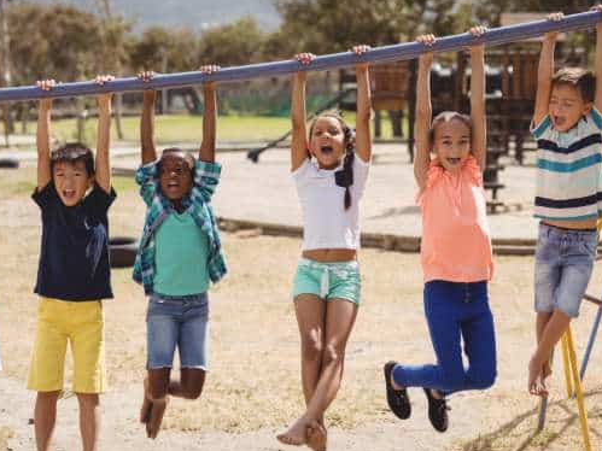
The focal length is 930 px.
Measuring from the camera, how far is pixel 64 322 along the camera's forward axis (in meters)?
4.57

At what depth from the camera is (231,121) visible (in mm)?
54890

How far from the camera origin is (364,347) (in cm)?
750

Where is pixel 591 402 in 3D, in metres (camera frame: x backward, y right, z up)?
(-6.06, 1.89, -1.15)

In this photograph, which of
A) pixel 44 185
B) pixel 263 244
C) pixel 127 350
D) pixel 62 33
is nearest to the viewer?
pixel 44 185

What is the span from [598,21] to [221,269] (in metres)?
2.23

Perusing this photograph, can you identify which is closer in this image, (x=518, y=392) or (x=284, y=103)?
(x=518, y=392)

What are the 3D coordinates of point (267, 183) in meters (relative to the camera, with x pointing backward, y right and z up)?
(-18.46, -0.67, 0.82)

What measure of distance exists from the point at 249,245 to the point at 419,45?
7.90 metres

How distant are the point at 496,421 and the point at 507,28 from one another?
8.00ft

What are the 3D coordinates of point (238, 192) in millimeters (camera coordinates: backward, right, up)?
(-17053, -1147, 606)

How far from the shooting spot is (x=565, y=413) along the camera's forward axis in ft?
19.1

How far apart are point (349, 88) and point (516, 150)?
455 cm

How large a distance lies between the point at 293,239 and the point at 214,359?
18.5 ft

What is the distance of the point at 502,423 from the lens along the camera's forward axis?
5648mm

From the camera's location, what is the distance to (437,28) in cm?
4266

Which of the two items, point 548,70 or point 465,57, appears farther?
point 465,57

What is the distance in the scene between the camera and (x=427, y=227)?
4694 mm

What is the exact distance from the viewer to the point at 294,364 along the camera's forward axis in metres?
6.97

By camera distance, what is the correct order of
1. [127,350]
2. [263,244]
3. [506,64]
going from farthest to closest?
[506,64]
[263,244]
[127,350]

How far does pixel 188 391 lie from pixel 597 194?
228 cm

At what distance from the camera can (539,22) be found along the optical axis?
4562 mm

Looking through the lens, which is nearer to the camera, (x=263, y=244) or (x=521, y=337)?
(x=521, y=337)
